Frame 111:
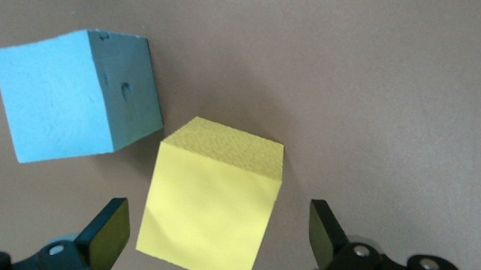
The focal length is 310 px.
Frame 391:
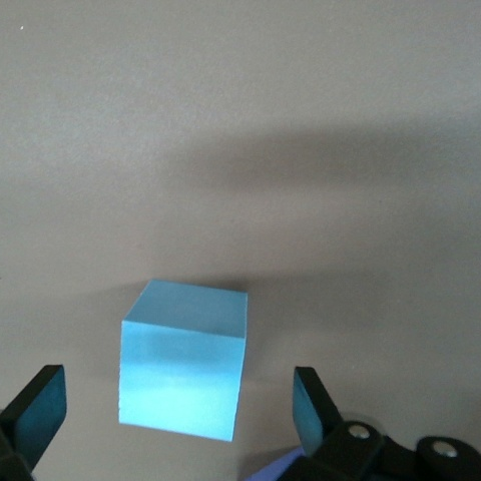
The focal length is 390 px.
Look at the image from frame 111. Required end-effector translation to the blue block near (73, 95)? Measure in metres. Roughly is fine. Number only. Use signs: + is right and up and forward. (-0.07, 0.07, -0.01)
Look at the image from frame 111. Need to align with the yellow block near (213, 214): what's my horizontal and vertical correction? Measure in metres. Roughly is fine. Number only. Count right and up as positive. (0.00, 0.01)
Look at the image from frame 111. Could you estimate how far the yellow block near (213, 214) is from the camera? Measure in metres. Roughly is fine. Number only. 0.14
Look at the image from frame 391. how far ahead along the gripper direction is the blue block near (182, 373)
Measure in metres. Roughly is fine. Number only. 0.02
